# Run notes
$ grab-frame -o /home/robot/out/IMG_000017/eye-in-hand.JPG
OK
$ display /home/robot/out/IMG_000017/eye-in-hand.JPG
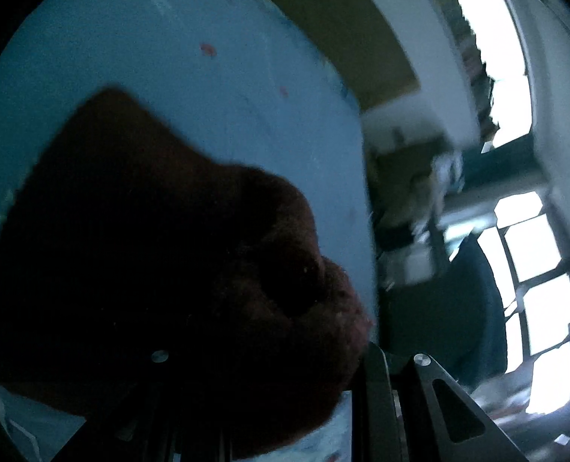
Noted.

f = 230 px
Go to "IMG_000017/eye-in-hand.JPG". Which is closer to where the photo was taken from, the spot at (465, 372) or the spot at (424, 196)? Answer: spot at (465, 372)
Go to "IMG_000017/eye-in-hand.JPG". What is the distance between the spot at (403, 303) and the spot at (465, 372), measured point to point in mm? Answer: 451
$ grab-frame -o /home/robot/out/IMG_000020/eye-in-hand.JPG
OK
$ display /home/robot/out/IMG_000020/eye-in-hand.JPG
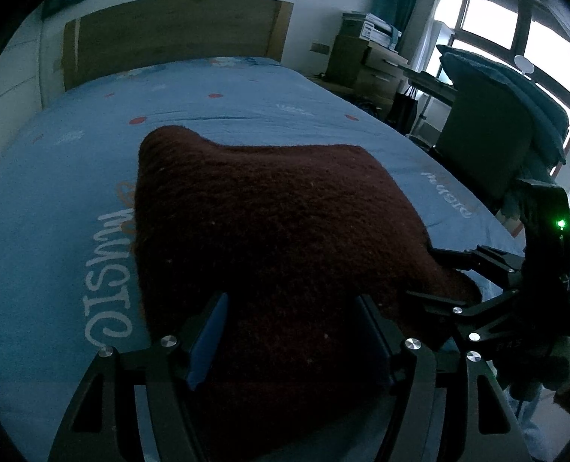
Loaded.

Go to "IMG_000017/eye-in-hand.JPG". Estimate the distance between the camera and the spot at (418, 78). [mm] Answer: 1114
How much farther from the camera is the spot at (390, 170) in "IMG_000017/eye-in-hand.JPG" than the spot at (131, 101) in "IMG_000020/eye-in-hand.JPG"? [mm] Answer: 1134
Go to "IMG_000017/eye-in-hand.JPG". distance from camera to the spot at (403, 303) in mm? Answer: 890
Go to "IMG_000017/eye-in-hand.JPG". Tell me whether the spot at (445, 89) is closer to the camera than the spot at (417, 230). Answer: yes
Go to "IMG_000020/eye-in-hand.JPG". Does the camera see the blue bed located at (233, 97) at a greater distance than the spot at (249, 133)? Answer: yes
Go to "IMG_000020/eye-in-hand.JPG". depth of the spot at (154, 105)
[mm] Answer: 446
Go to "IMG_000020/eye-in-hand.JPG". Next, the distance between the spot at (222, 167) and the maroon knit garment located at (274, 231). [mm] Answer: 55
